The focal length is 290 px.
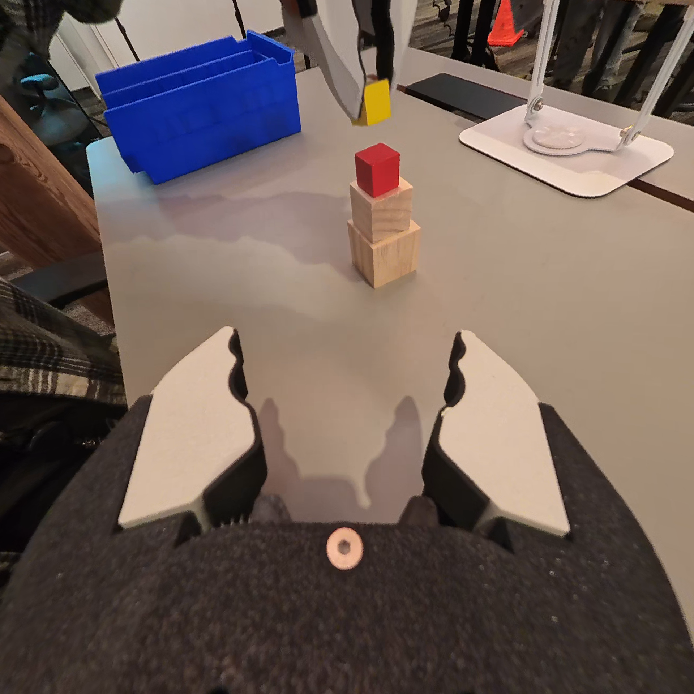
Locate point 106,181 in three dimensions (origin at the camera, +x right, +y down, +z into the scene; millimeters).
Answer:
(-411, -282, 497)

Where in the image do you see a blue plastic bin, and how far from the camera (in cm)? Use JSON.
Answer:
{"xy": [202, 108], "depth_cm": 42.3}

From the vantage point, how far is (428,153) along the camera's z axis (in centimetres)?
43.0

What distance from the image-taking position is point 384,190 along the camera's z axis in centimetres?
23.3

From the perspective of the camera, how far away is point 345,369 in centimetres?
25.2

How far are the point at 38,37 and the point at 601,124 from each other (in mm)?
617

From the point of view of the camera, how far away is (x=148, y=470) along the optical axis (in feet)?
0.21

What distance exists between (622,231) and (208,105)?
0.55m

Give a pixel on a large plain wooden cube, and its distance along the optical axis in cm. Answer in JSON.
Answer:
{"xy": [385, 253], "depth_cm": 26.8}

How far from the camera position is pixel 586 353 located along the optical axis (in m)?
0.23

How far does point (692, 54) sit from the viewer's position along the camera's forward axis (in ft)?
3.98

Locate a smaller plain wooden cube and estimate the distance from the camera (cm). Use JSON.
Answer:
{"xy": [381, 210], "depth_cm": 23.7}

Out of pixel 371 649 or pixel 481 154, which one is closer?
pixel 371 649

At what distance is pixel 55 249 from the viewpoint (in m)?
0.70

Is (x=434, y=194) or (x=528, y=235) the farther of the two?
(x=434, y=194)

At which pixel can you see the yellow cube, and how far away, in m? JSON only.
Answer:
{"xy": [375, 102], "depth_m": 0.190}

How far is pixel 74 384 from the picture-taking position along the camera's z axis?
0.28m

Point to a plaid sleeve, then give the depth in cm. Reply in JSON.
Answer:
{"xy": [48, 360], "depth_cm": 26.8}

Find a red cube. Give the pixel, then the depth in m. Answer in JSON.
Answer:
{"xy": [376, 170], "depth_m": 0.217}

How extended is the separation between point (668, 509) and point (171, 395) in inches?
10.83

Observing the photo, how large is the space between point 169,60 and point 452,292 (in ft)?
2.15

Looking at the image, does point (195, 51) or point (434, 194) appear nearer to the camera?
point (434, 194)

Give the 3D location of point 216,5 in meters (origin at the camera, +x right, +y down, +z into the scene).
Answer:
(-1.458, -3.819, 3.257)
